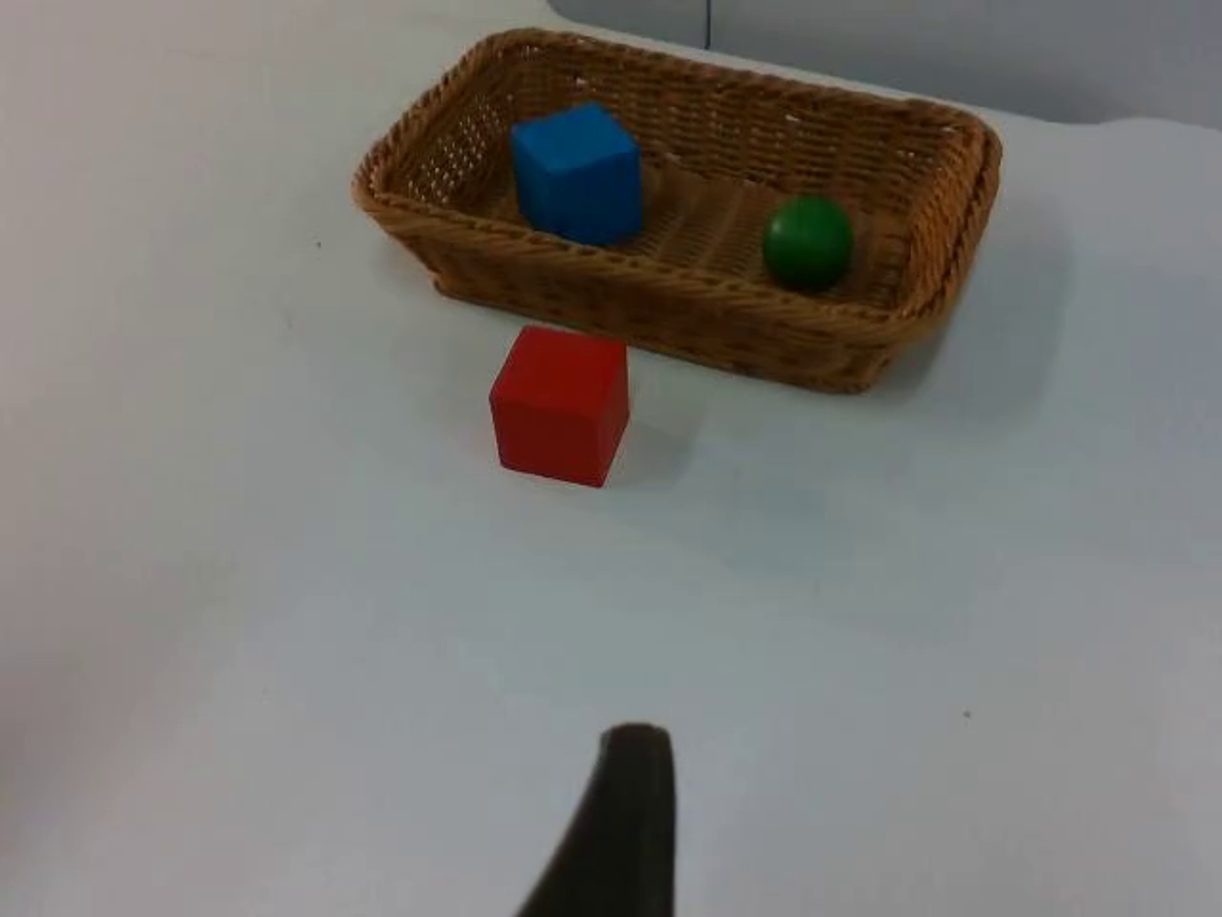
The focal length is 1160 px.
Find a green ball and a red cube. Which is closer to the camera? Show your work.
Green ball: pixel (808, 237), depth ~ 55.7 cm
Red cube: pixel (558, 400), depth ~ 48.9 cm
Compare the depths: 48.9 < 55.7
Closer to the camera: red cube
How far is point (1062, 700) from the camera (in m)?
0.444
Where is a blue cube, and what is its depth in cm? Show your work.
Position in the image: (575, 157)
Endpoints: (517, 181), (640, 169)
Size in pixels = sqrt((640 - 517)**2 + (181 - 169)**2) = 124 px
Actual size ~ 6.5 cm
Depth = focal length * actual size / size in pixels = 1160 * 6.5 / 124 = 60.8 cm
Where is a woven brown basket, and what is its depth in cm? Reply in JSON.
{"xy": [736, 142], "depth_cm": 64.1}
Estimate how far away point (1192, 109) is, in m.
0.694
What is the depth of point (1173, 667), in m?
0.452
